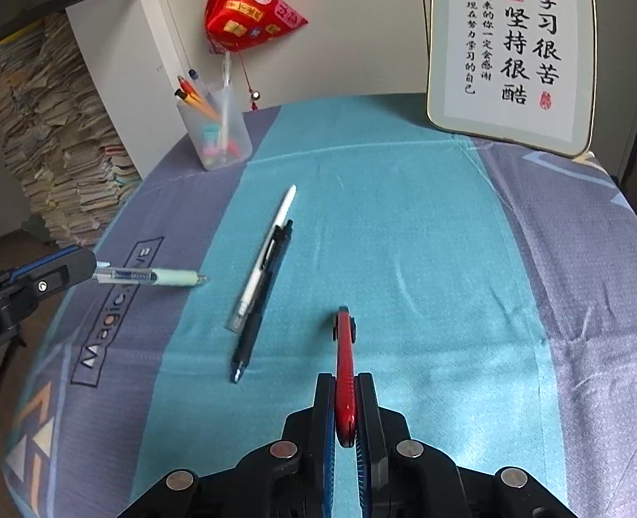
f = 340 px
camera to the point at [99, 307] distance pls around 269 mm
I'd like to know the distance between the point at [537, 432] and the point at [501, 445]. around 22 mm
How far away does the point at [501, 445] sit from the point where this was shot? around 132 mm
